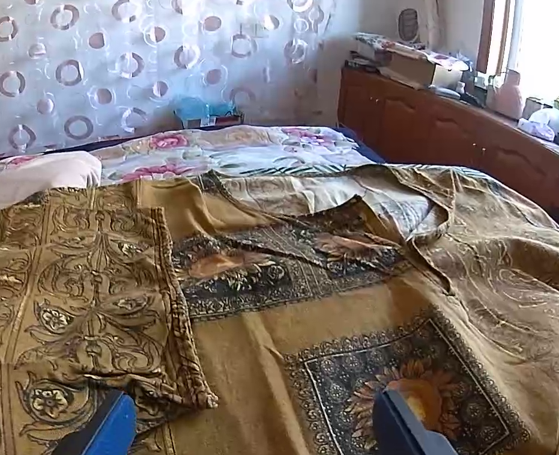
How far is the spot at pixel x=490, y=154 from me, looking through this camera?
137.2 centimeters

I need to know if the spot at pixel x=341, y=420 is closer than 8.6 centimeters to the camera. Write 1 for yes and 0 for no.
0

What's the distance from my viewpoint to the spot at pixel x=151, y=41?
171.0 centimeters

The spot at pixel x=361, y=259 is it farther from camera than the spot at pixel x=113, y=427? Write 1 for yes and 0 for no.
1

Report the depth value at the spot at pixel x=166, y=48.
176.8 centimeters

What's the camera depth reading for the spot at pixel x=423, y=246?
27.3 centimeters

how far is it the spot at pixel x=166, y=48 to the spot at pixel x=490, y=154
163.5 centimeters

